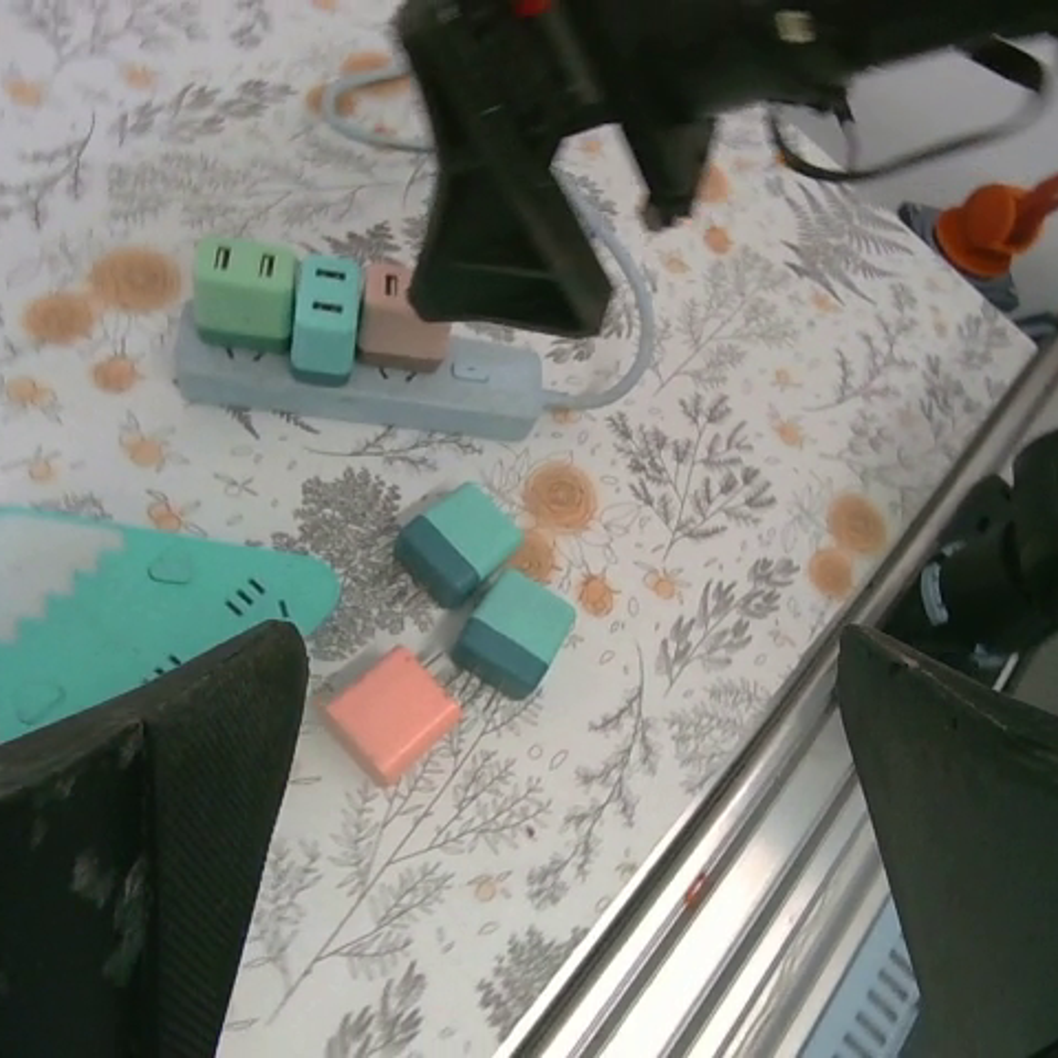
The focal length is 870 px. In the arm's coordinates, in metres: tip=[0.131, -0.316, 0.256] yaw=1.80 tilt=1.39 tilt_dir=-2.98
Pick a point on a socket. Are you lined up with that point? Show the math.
Socket: pixel (488, 386)
Going straight down, the gripper lands at: (387, 850)
Gap right in the picture ≈ 0.024 m
Gap up in the picture ≈ 0.215 m
Picture right, in the arm's axes = (cos(yaw), sin(yaw)) = (cos(1.80), sin(1.80)) = (-0.227, 0.974)
Picture up, in the arm's axes = (-sin(yaw), cos(yaw)) = (-0.974, -0.227)
Move = gap right × picture right + gap up × picture up = 0.024 × (-0.227, 0.974) + 0.215 × (-0.974, -0.227) = (-0.215, -0.025) m
New position = tip + move = (0.131, -0.316) + (-0.215, -0.025) = (-0.084, -0.341) m
Length of the move = √((-0.215)² + (-0.025)²) = 0.216 m
Lined up (within 0.02 m)? 0.216 ≥ 0.02, so no
